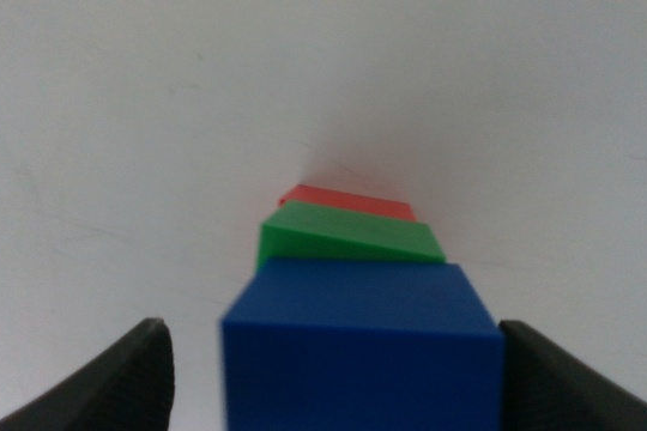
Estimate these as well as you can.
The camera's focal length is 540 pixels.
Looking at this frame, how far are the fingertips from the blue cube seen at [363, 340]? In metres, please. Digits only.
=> 0.013
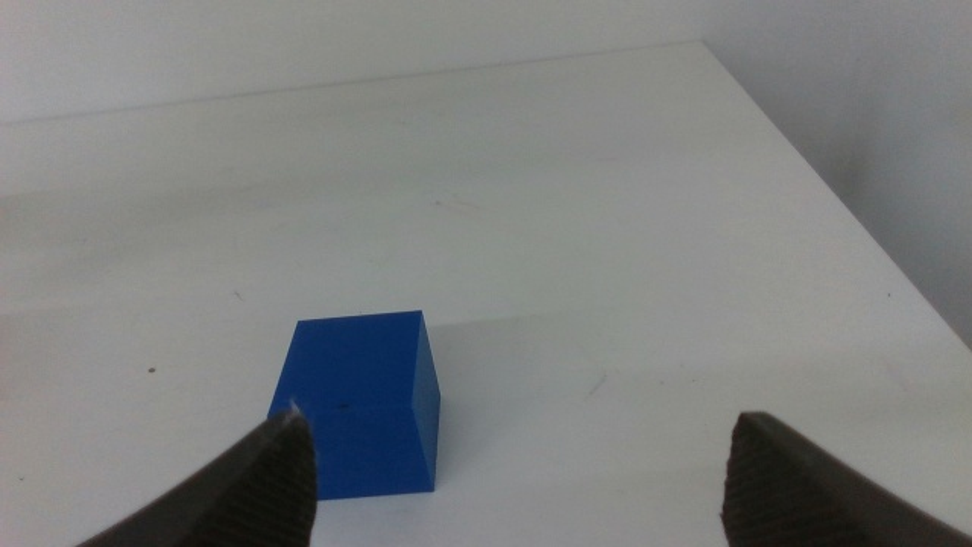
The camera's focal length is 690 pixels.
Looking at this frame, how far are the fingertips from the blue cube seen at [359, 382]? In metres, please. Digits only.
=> 0.142
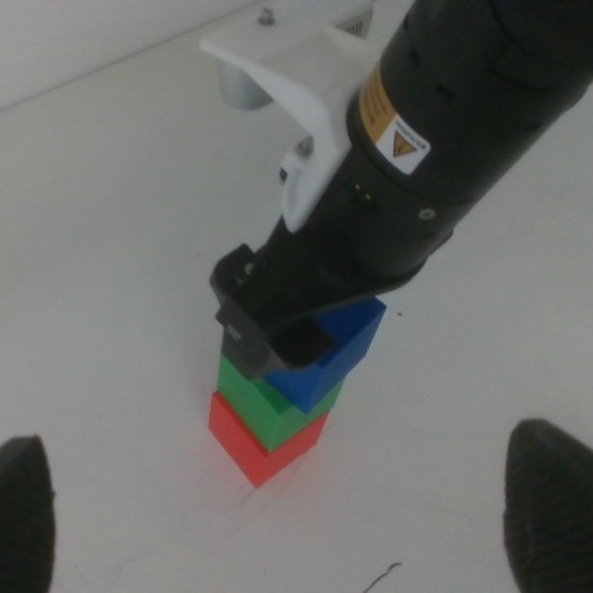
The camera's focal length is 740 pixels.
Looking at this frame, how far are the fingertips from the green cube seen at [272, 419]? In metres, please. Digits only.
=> 0.274
